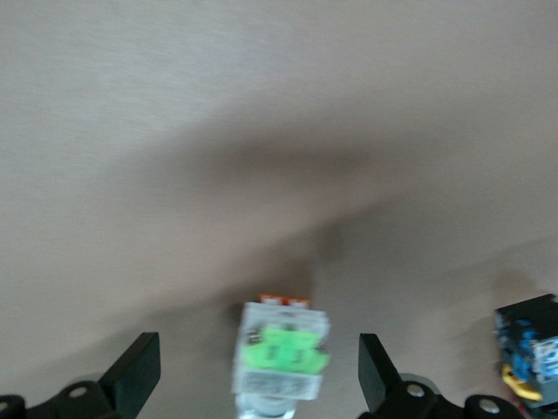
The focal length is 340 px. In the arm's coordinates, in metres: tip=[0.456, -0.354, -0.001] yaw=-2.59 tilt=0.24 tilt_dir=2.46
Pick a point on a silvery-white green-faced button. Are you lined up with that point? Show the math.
Silvery-white green-faced button: pixel (281, 353)
Going straight down, the gripper lands at: (260, 341)
Gap right in the picture ≈ 0.008 m
Gap up in the picture ≈ 0.006 m (as if seen from straight overhead; perspective puts the point's pixel below the landing spot)
Picture right, in the arm's axes = (cos(yaw), sin(yaw)) = (cos(-2.59), sin(-2.59)) = (-0.852, -0.524)
Picture up, in the arm's axes = (-sin(yaw), cos(yaw)) = (0.524, -0.852)
Move = gap right × picture right + gap up × picture up = 0.008 × (-0.852, -0.524) + 0.006 × (0.524, -0.852) = (-0.004, -0.009) m
New position = tip + move = (0.456, -0.354) + (-0.004, -0.009) = (0.452, -0.363) m
Length of the move = √((-0.004)² + (-0.009)²) = 0.010 m
Lined up (within 0.02 m)? 0.010 < 0.02, so yes
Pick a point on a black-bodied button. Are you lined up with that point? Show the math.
Black-bodied button: pixel (531, 345)
Going straight down, the gripper lands at: (260, 341)
Gap right in the picture ≈ 0.132 m
Gap up in the picture ≈ -0.005 m
Picture right, in the arm's axes = (cos(yaw), sin(yaw)) = (cos(-2.59), sin(-2.59)) = (-0.852, -0.524)
Picture up, in the arm's axes = (-sin(yaw), cos(yaw)) = (0.524, -0.852)
Move = gap right × picture right + gap up × picture up = 0.132 × (-0.852, -0.524) + (-0.005) × (0.524, -0.852) = (-0.115, -0.065) m
New position = tip + move = (0.456, -0.354) + (-0.115, -0.065) = (0.341, -0.419) m
Length of the move = √((-0.115)² + (-0.065)²) = 0.132 m
Lined up (within 0.02 m)? 0.132 ≥ 0.02, so no
